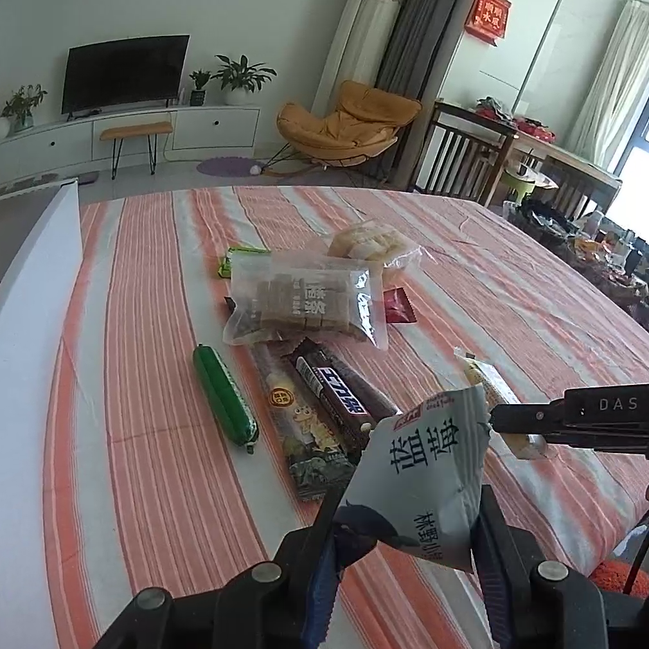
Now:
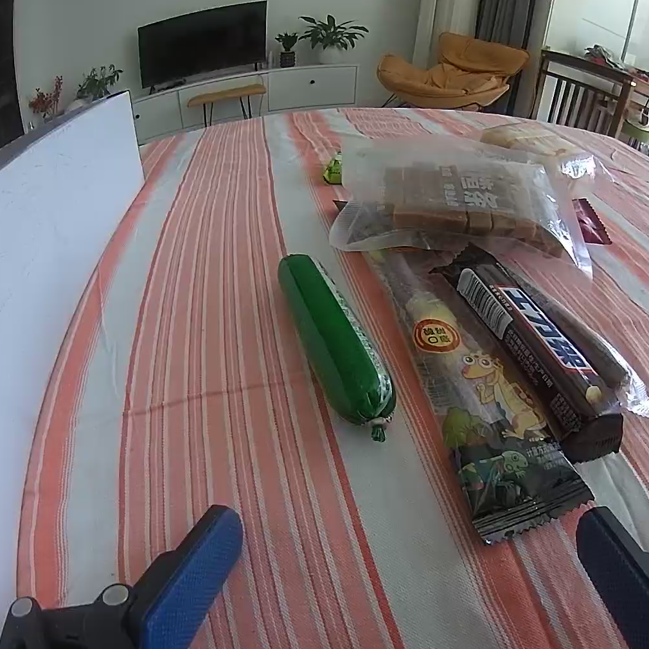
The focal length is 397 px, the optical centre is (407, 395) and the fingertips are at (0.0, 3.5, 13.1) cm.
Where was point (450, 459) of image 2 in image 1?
[286, 462]
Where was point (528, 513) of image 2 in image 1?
[325, 486]
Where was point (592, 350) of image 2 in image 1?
[372, 402]
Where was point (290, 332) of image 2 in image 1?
[201, 395]
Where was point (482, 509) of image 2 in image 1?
[301, 485]
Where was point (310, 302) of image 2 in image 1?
[212, 378]
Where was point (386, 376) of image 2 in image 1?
[253, 421]
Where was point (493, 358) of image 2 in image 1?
[312, 409]
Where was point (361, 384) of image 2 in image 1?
[241, 425]
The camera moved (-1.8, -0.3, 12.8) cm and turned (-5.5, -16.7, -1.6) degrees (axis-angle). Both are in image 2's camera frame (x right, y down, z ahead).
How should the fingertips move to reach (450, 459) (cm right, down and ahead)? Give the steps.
In image 1: (286, 462)
Lens distortion: too large to triangulate
Estimated depth ~ 12.7 cm
Right of the camera = (x - centre x) * depth / focal length = (450 - 407) * 12.7 / 397 = 1.4 cm
Down from the camera = (y - centre y) * depth / focal length = (459 - 395) * 12.7 / 397 = 2.0 cm
From the fingertips = (right, down, depth) - fingertips = (1.4, 2.0, 12.7) - (0.0, 3.5, 13.1) = (1.4, -1.5, -0.4) cm
Would closing now pinch that exact spot? maybe
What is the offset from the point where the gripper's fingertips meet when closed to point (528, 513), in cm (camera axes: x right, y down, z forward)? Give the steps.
In image 1: (325, 486)
Lens distortion: too large to triangulate
Estimated depth ~ 11.6 cm
Right of the camera ~ 3.8 cm
Down from the camera ~ 3.7 cm
From the fingertips = (right, down, depth) - fingertips = (3.8, 3.7, 11.6) - (0.0, 3.5, 13.1) = (3.8, 0.2, -1.5) cm
Would closing now pinch that exact spot? maybe
